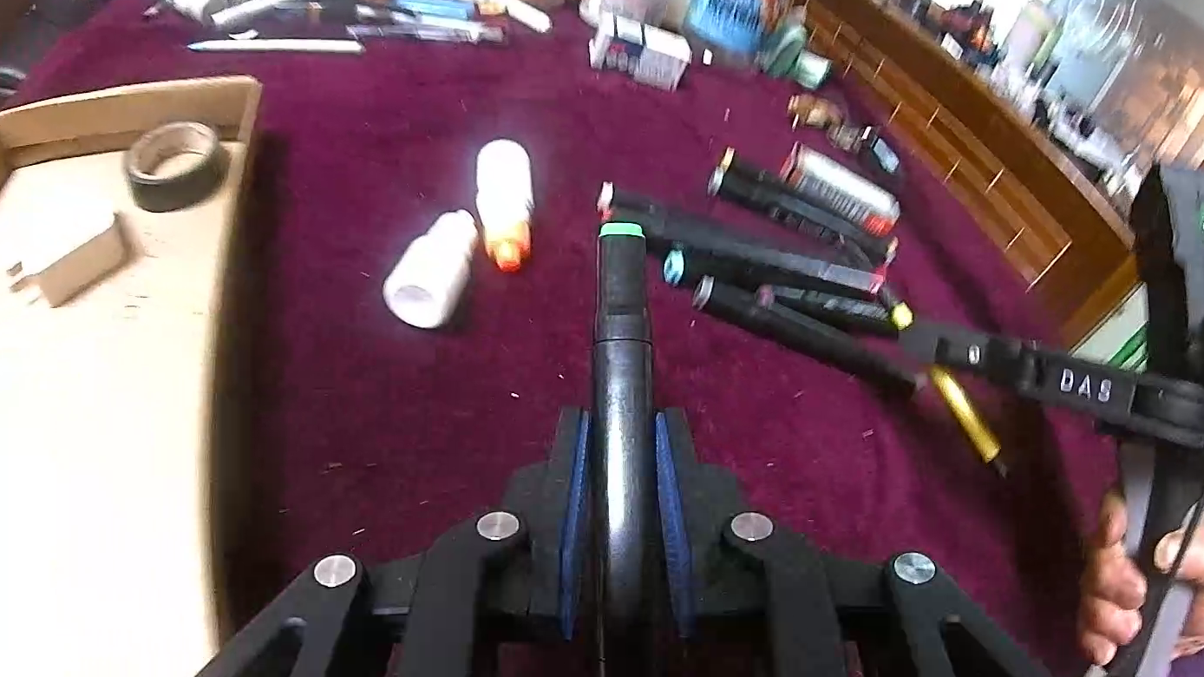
If I'm looking into the lens and want the tape roll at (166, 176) moved next to the white bottle at (503, 164), do I move it to my left or right?
(A) right (B) left
B
Does a tool sliding straight from the white bottle at (503, 164) to the tape roll move toward the image's right edge?
(A) no (B) yes
A
